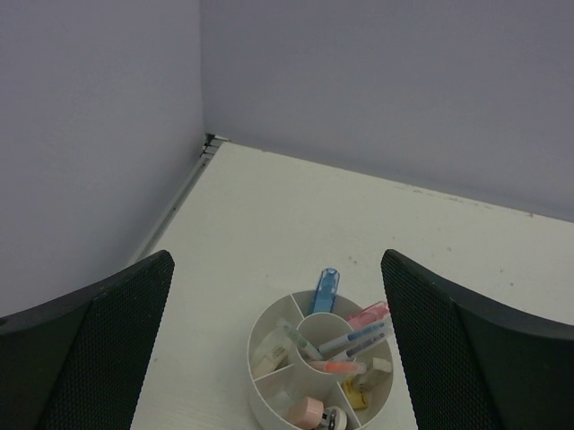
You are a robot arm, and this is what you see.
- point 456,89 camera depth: 61.2 centimetres
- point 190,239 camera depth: 54.9 centimetres
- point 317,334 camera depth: 35.6 centimetres
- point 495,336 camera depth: 7.1 centimetres
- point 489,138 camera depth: 66.0 centimetres
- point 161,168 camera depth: 61.0 centimetres
